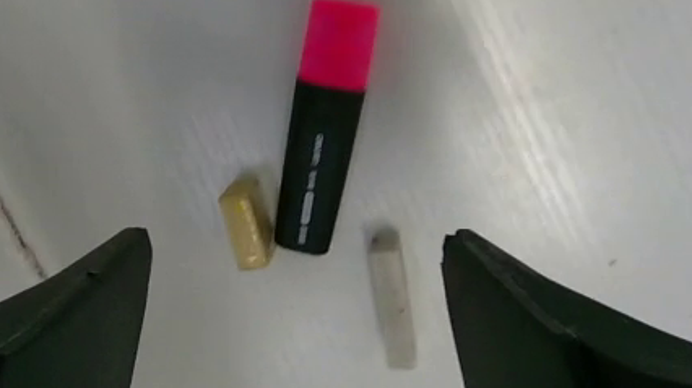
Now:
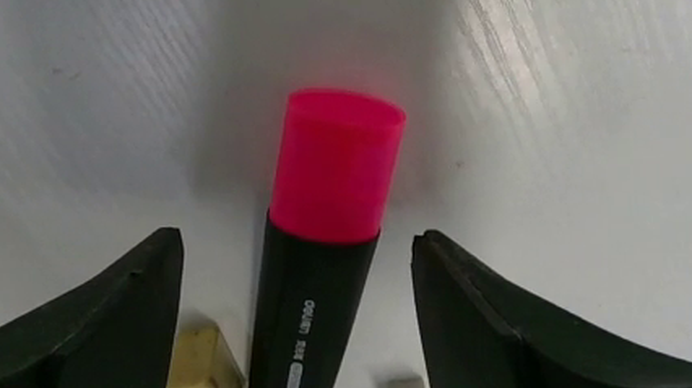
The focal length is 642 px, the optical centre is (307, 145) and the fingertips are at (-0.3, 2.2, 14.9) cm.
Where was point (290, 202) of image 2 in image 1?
[311, 60]
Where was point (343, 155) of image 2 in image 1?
[344, 24]
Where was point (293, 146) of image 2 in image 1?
[315, 23]
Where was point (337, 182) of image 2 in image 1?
[340, 43]
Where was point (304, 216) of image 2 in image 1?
[320, 69]
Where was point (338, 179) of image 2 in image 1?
[341, 41]
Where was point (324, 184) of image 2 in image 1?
[332, 45]
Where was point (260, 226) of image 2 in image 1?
[291, 94]
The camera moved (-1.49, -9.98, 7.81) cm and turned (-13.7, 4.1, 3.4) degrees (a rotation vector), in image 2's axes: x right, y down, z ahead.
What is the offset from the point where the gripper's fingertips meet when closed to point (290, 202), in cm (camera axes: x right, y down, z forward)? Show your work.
In image 1: (311, 60)
Lens distortion: small
With the camera's turn undone = (311, 60) rotated by (13.7, -4.1, -3.4) degrees = (253, -104)
Shift in y = -104 - 202 = -306 px
Pixels from centre = -104 - 145 = -249 px
Depth = (focal length · move down - pixels from centre · move ahead) / shift = (642 · (-9.98) - (-249) · 7.81) / (-306) = (-6407.16 - (-1944.69)) / (-306) = -4462.47 / (-306) = 14.6 cm
Right of the camera = (x - centre x) · depth / focal length = (290 - 307) · 14.6 / 642 = -0.4 cm
Down from the camera = (y - centre y) · depth / focal length = (202 - 145) · 14.6 / 642 = 1.3 cm
From the fingertips = (right, down, depth) - fingertips = (-0.4, 1.3, 14.6) - (-0.3, 2.2, 14.9) = (-0.1, -0.9, -0.3) cm
Would the fingertips close on that exact spot? yes
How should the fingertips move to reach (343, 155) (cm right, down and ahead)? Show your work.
In image 1: (344, 24)
Lens distortion: small
With the camera's turn undone = (344, 24) rotated by (13.7, -4.1, -3.4) degrees = (286, -146)
Shift in y = -146 - 155 = -301 px
Pixels from centre = -146 - 145 = -291 px
Depth = (focal length · move down - pixels from centre · move ahead) / shift = (642 · (-9.98) - (-291) · 7.81) / (-301) = (-6407.16 - (-2272.71)) / (-301) = -4134.45 / (-301) = 13.7 cm
Right of the camera = (x - centre x) · depth / focal length = (343 - 307) · 13.7 / 642 = 0.8 cm
Down from the camera = (y - centre y) · depth / focal length = (155 - 145) · 13.7 / 642 = 0.2 cm
From the fingertips = (right, down, depth) - fingertips = (0.8, 0.2, 13.7) - (-0.3, 2.2, 14.9) = (1.1, -2.0, -1.2) cm
Would the fingertips close on that exact spot? no
